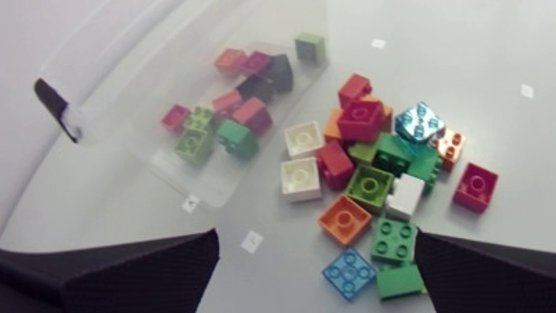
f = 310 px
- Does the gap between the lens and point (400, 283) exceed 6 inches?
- yes
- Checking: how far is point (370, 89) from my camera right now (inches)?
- ~11.9 inches
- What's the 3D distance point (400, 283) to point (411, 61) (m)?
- ~0.259 metres
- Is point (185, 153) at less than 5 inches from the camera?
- no
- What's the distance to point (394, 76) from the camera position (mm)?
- ~332 millimetres
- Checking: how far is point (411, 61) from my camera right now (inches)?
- ~13.3 inches
